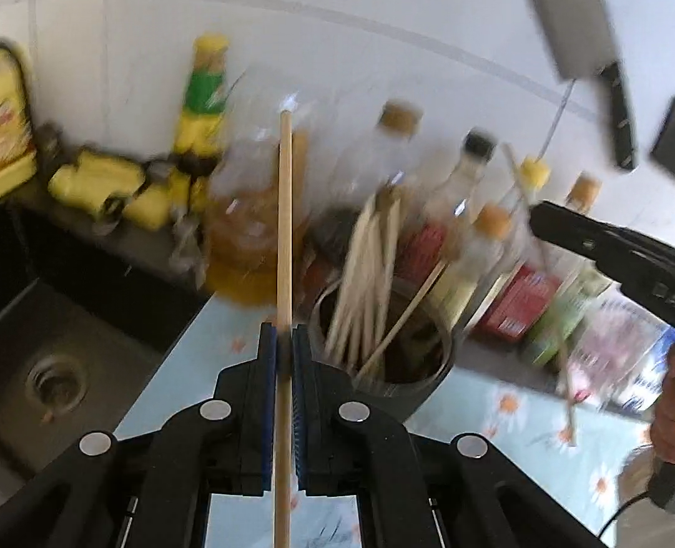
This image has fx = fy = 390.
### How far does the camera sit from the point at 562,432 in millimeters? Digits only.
413

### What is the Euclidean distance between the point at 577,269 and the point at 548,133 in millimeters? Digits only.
171

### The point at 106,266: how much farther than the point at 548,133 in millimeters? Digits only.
107

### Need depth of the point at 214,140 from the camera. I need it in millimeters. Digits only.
405

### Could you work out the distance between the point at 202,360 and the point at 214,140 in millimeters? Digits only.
246

